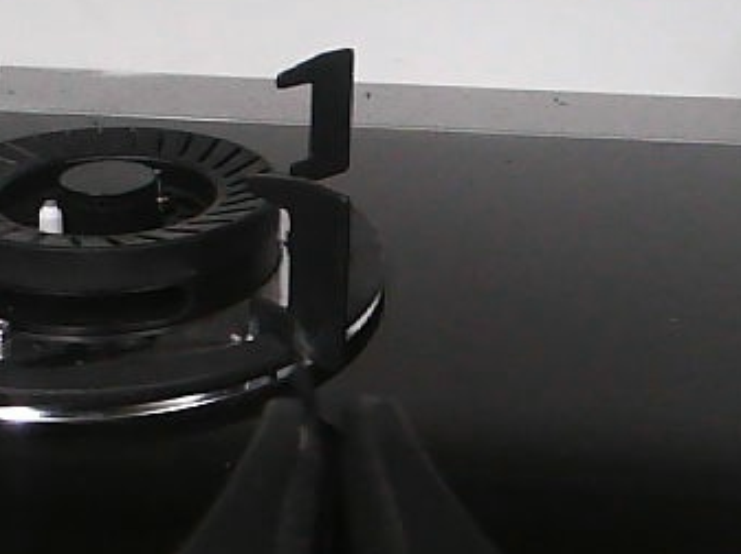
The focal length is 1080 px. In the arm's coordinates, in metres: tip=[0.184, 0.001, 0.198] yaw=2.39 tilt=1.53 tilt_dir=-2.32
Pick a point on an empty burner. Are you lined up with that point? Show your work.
Empty burner: at (80, 249)
Spot straight below the gripper: below the image
Gap right in the image: about -0.064 m
Gap up in the image: about 0.171 m
Image right, in the arm's axes = (cos(yaw), sin(yaw)) = (cos(2.39), sin(2.39)) = (-0.731, 0.683)
Image up, in the arm's axes = (-sin(yaw), cos(yaw)) = (-0.683, -0.731)
Move = gap right * image right + gap up * image up = -0.064 * (-0.731, 0.683) + 0.171 * (-0.683, -0.731) = (-0.070, -0.169) m
New position = tip + move = (0.184, 0.001) + (-0.070, -0.169) = (0.114, -0.168) m
Length of the move = sqrt((-0.070)^2 + (-0.169)^2) = 0.183 m
Lined up (within 0.02 m)? 0.183 >= 0.02, so no
